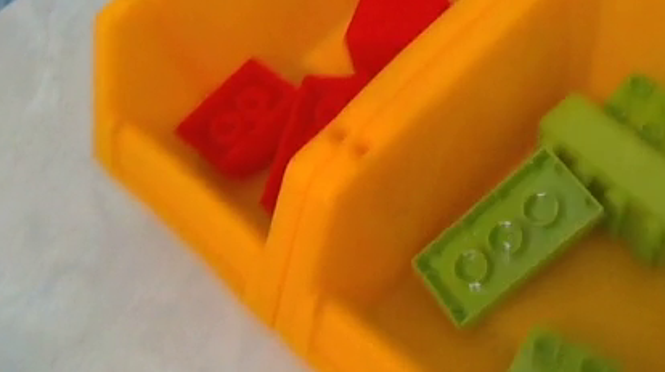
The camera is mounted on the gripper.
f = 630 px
Q: Which side should I shove the lime brick at pixel [542, 206] from, right or left, so it slides out of the frame across the more distant side edge?
a. right
b. left
A: a
Q: Is it true that the lime brick at pixel [542, 206] is anywhere but the left half of the image?
a. yes
b. no
A: a
